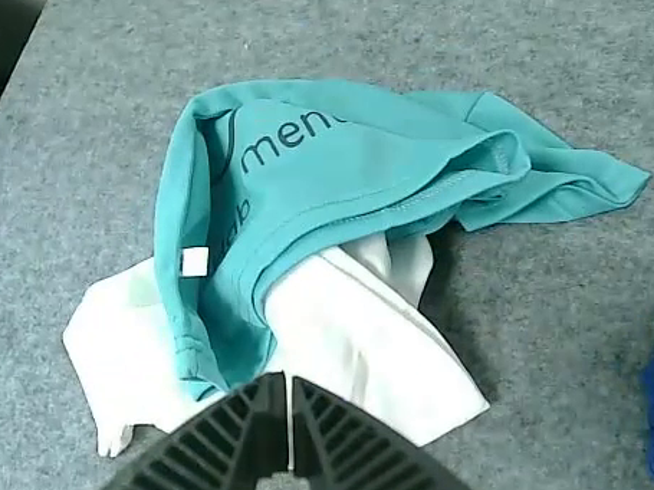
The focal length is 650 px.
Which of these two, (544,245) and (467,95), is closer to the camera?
(544,245)

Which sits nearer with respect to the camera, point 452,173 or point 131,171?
point 452,173

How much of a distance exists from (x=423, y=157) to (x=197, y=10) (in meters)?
0.273

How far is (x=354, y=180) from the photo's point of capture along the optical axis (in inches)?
11.60

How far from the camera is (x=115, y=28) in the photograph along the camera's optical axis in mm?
510

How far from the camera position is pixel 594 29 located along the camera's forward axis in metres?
0.387

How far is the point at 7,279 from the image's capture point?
43.2 cm

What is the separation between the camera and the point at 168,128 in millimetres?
449

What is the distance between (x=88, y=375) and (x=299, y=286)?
16.2cm

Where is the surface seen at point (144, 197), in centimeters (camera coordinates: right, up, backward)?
(-12.0, 3.1, -42.9)

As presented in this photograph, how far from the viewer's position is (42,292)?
419 millimetres

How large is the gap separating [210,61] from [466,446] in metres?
0.313

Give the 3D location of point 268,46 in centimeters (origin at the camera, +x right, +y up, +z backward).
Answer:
(-4.1, 13.6, -45.6)

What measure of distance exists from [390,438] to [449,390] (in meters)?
0.195

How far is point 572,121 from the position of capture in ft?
1.200

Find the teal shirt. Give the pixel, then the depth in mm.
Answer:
(324, 180), 296 mm

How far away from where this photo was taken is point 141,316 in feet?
1.124

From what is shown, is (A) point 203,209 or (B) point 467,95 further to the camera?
(B) point 467,95
